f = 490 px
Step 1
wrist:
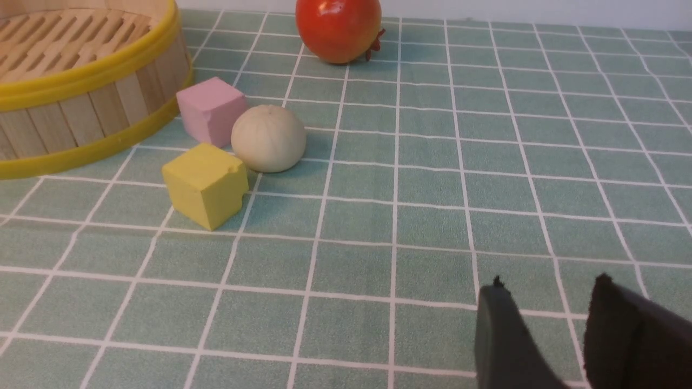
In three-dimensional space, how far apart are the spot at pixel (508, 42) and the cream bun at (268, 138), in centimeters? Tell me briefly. Just about 31.2 cm.
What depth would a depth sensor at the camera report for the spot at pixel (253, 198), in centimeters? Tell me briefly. Maybe 33.4 cm.
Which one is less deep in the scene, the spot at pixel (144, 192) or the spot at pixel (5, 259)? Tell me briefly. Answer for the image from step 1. The spot at pixel (5, 259) is closer to the camera.
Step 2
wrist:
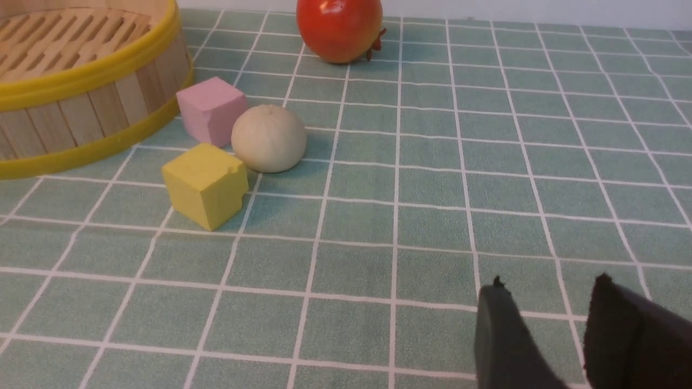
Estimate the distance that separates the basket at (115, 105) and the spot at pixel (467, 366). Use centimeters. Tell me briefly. The distance is about 28.8 cm.
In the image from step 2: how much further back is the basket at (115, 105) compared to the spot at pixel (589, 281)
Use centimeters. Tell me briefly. Around 5.7 cm deeper.
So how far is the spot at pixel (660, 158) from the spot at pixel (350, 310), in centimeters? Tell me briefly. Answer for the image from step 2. That's roughly 27.5 cm.
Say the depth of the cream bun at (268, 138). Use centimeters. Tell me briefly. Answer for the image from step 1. The camera is 33.2 cm from the cream bun at (268, 138).
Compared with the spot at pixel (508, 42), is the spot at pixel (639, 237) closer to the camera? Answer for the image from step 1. Yes.
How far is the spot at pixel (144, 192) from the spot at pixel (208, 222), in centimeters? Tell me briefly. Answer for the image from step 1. Best guess: 6.4 cm.
